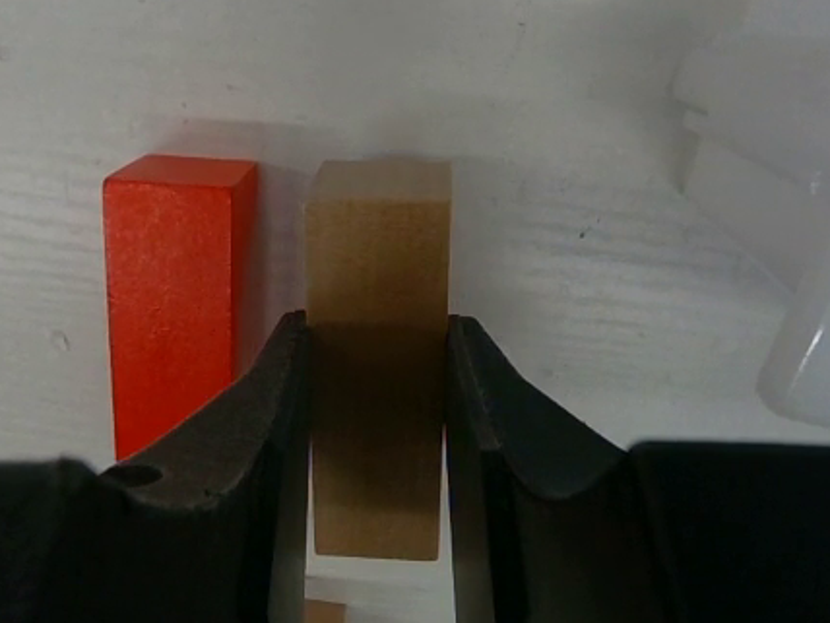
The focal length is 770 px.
Query: Of the two ends of the x-interval covering the plain brown bar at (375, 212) and the red block at (177, 212), which, right or left, is set by the red block at (177, 212)?
A: left
B: right
Result: A
Query: If the plain brown bar were packed so it is in the same image column as the red block at (177, 212), would that mean pushing it left?
A: no
B: yes
Result: B
